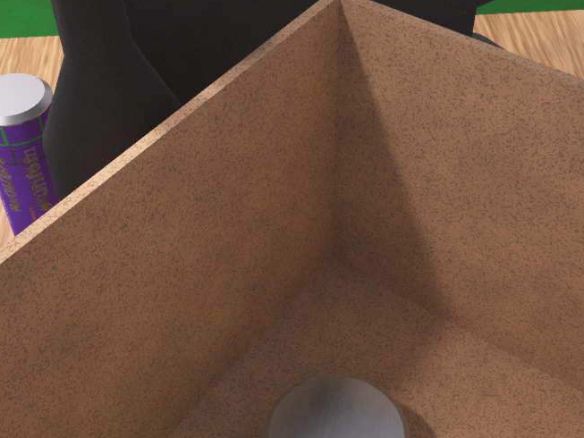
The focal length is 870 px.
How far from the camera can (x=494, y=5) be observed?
2.232 m

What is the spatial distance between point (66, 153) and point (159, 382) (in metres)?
0.146

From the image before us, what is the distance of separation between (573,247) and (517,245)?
36 millimetres

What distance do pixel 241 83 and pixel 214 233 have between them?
0.087 meters

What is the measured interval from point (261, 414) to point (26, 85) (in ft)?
0.852

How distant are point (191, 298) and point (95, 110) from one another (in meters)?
0.125

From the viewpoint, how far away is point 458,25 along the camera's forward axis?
2.237 ft

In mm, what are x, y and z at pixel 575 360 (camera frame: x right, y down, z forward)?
(175, 87, 535)

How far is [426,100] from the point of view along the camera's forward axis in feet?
1.577

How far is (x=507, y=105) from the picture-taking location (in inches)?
17.64

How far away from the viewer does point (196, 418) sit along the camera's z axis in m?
0.540

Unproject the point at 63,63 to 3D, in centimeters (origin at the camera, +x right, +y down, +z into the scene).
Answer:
(-10.9, -7.4, 41.4)

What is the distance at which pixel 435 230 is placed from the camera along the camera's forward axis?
541mm

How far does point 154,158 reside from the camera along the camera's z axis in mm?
397

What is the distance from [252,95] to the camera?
1.456ft

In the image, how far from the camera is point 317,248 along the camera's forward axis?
1.963 feet

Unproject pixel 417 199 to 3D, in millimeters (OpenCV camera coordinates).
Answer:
(77, -12, 534)
